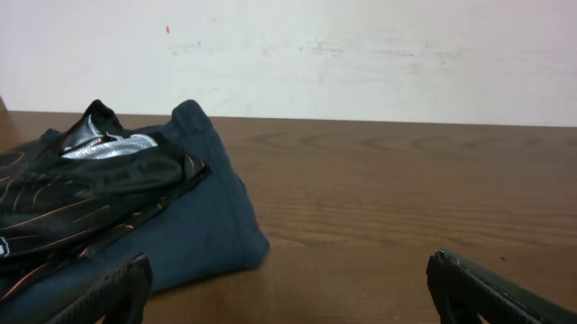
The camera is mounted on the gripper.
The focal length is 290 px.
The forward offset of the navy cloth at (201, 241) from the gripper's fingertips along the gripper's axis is 0.126 metres.
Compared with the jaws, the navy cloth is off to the left.
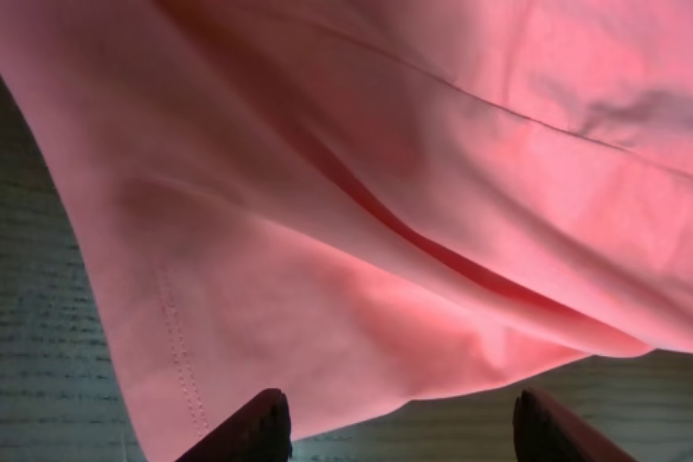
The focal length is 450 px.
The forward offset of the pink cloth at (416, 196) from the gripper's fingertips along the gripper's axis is 0.083 metres.
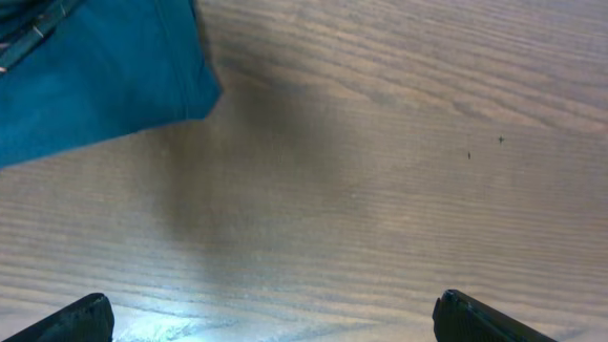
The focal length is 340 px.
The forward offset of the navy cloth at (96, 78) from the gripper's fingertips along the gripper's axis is 0.133 metres.
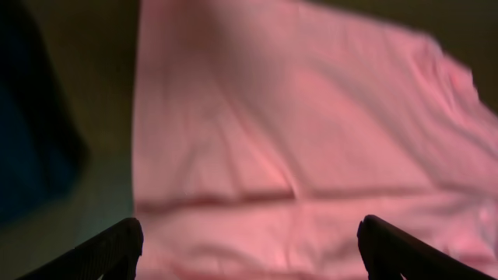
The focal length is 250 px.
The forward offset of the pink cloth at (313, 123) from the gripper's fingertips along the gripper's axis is 0.172 metres.
